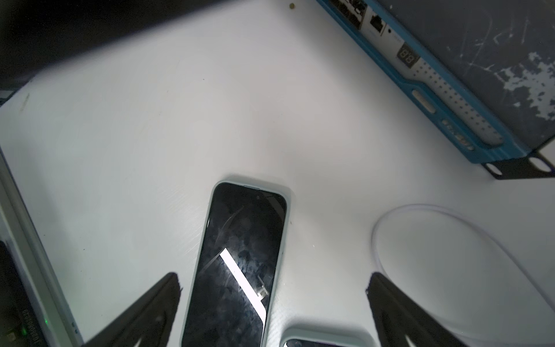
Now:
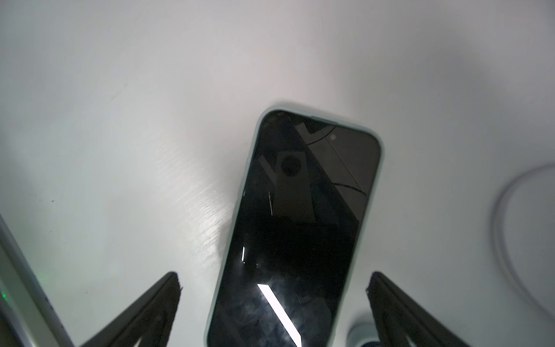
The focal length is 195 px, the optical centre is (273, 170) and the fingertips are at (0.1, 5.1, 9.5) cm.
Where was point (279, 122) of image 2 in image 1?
[225, 190]
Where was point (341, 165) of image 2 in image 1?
[264, 211]
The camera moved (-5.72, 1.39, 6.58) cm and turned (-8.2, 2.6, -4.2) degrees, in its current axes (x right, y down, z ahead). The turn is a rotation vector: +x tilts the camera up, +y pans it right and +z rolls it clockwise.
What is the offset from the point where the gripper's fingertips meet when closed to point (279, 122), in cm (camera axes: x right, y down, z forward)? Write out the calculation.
In image 1: (225, 190)
Lens distortion: small
With the camera's turn undone = (225, 190) rotated by (8.2, -2.6, 4.2) degrees = (215, 158)
Shift in x = 215 - 279 = -64 px
Pixels from centre = 215 - 273 = -58 px
Depth = (focal length * move right - pixels from centre * move ahead) / shift = (195 * (-5.72) - (-58) * 6.58) / (-64) = (-1115.4 - (-381.64)) / (-64) = -733.76 / (-64) = 11.5 cm
Right of the camera ≈ 0.4 cm
Down from the camera ≈ -2.6 cm
From the fingertips = (right, down, depth) - fingertips = (0.4, -2.6, 11.5) - (0.1, 5.1, 9.5) = (0.3, -7.7, 2.0) cm
Is that point where the fingertips would close? no
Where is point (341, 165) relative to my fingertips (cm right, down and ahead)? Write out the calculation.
In image 1: (264, 211)
Lens distortion: small
With the camera's turn undone = (264, 211) rotated by (8.2, -2.6, 4.2) degrees = (253, 182)
Shift in x = 253 - 341 = -88 px
Pixels from centre = 253 - 273 = -20 px
Depth = (focal length * move right - pixels from centre * move ahead) / shift = (195 * (-5.72) - (-20) * 6.58) / (-88) = (-1115.4 - (-131.6)) / (-88) = -983.8 / (-88) = 11.2 cm
Right of the camera = (x - centre x) * depth / focal length = (341 - 273) * 11.2 / 195 = 3.9 cm
Down from the camera = (y - centre y) * depth / focal length = (165 - 170) * 11.2 / 195 = -0.3 cm
From the fingertips = (right, down, depth) - fingertips = (3.9, -0.3, 11.2) - (0.1, 5.1, 9.5) = (3.8, -5.4, 1.7) cm
Is that point where the fingertips would close? no
